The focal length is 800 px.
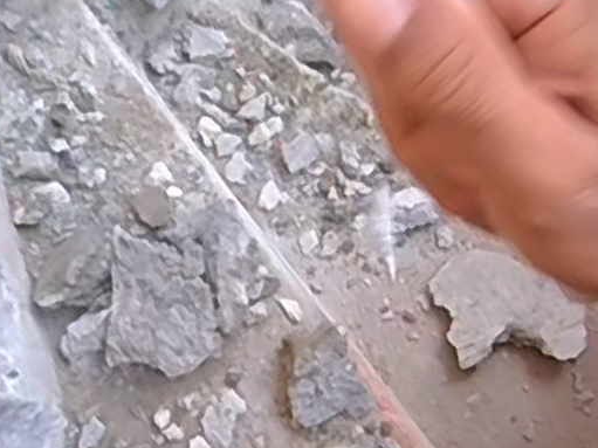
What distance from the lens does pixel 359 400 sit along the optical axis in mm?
551

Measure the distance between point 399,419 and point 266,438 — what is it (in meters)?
0.092

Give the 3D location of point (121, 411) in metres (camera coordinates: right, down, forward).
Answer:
(-0.120, 0.127, 0.577)

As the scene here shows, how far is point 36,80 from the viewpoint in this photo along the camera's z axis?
0.614 m

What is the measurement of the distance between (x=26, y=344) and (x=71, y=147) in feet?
0.471

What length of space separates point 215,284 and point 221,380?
2.90 inches

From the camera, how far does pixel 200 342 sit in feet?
1.793

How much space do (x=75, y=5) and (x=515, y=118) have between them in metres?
0.523

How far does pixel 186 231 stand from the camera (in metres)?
0.553

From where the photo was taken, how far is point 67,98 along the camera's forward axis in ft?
1.993

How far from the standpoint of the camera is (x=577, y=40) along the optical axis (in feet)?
0.554

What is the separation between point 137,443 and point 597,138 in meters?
0.472

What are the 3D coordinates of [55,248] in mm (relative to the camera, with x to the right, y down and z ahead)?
(-172, 16, 596)

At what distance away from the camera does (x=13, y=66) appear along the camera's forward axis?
2.011 ft

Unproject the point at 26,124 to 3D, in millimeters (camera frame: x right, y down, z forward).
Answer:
(-198, -74, 605)

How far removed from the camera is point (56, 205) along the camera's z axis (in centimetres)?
59.4

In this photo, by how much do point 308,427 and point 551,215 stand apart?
1.340 ft

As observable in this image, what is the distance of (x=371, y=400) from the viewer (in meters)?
0.554
